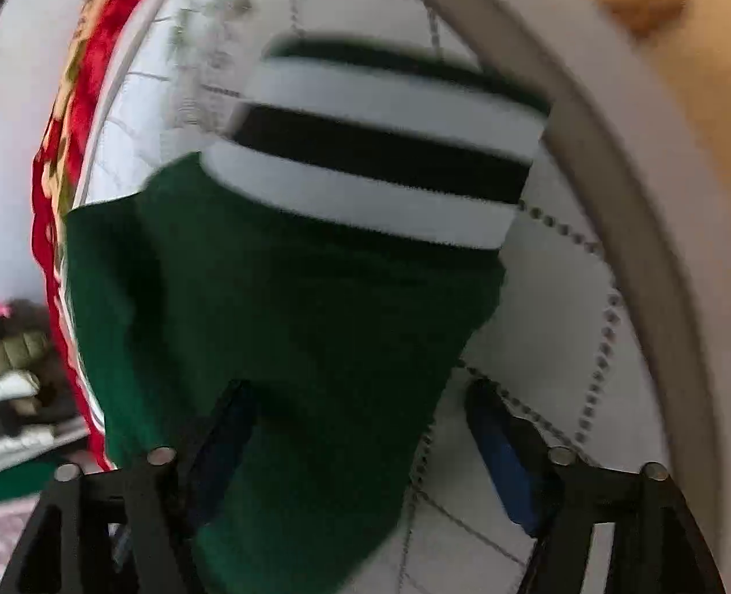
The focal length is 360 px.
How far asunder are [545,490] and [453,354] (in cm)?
5.0

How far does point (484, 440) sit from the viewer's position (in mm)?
91

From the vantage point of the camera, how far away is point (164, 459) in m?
0.067

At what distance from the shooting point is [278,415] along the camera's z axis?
106mm

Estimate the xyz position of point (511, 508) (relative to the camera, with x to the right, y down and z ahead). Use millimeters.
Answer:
(35, 51, 68)

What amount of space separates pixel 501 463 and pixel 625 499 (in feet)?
0.115

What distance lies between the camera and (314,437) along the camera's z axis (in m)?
0.106

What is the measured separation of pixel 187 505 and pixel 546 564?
0.071 metres

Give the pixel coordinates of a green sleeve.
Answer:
(282, 338)

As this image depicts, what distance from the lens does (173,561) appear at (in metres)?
0.040

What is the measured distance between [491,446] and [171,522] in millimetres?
81

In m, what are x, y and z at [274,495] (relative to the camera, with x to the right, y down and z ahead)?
(-0.031, 0.069, 0.105)

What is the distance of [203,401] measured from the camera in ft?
0.390

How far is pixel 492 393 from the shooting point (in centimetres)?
9.9

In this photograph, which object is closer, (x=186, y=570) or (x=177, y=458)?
(x=186, y=570)

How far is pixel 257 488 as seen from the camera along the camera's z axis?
0.343 feet
